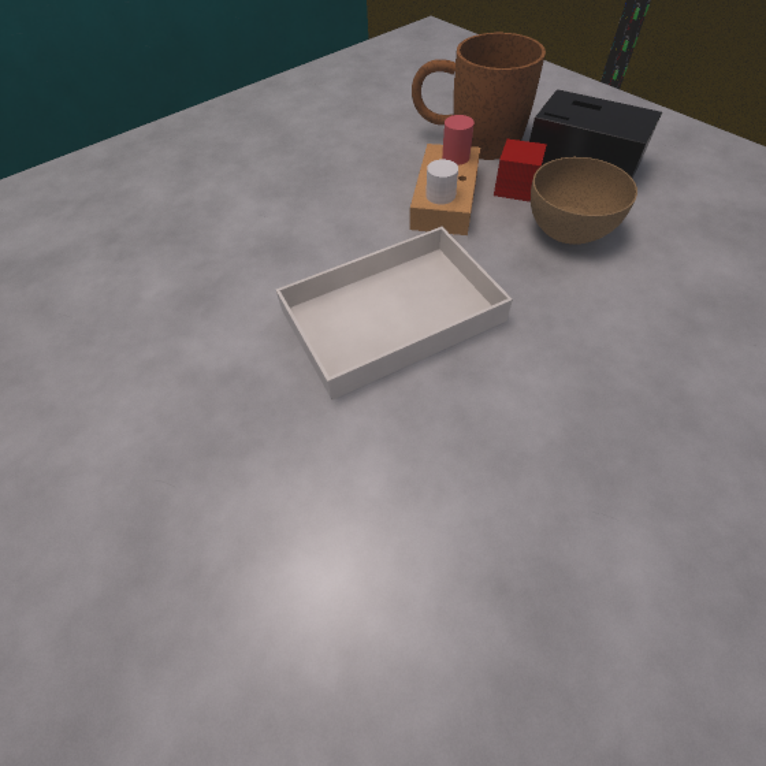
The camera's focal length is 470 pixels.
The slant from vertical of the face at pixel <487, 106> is 2 deg.
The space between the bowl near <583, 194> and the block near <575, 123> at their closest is 1.3 in.
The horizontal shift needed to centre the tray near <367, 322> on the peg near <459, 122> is 7.4 in.
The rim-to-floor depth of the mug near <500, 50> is 3.3 in.
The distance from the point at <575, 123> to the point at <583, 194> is 2.6 in.
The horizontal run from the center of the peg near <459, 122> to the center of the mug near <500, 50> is 3.1 in.
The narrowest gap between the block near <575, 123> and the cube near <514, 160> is 0.6 in.
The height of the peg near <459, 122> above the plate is 1.3 in.
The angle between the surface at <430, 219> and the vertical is 0 deg.
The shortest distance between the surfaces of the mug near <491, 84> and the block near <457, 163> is 0.6 in.
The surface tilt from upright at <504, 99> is 1 deg.
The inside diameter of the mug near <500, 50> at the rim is 2.9 in.
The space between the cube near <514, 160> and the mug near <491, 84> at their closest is 0.9 in.
